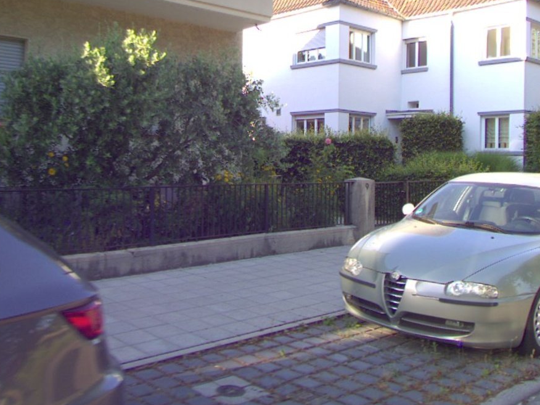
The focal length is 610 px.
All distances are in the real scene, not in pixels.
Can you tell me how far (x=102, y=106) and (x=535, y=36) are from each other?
19.2 metres

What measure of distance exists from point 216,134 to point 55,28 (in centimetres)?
329

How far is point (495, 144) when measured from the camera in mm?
22815

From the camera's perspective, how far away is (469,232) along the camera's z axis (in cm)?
564

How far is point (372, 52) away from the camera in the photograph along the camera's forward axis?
77.6 ft

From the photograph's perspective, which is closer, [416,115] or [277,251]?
[277,251]

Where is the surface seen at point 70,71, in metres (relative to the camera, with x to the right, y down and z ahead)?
(-2.37, -1.49, 7.00)

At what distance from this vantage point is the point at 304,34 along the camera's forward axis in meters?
23.3

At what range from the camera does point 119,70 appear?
24.4 feet

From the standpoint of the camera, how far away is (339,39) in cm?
2197

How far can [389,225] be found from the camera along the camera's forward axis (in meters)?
6.13

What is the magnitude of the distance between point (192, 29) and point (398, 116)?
1490cm

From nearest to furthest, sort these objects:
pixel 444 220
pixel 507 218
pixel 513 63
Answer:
1. pixel 444 220
2. pixel 507 218
3. pixel 513 63

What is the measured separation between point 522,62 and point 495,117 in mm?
2180

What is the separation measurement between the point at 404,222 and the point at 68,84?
401 cm

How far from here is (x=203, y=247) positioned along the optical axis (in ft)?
26.9

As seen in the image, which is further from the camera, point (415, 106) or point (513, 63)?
point (415, 106)

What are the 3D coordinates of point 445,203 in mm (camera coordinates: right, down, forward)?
(1743, 6, 6369)

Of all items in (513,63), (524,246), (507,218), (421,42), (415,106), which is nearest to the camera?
(524,246)

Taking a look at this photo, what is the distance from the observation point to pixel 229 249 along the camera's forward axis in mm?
8531

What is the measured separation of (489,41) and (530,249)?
19.4 m

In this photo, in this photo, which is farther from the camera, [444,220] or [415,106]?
[415,106]

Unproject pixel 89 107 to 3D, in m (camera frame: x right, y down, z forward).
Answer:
(-2.27, -1.13, 7.41)
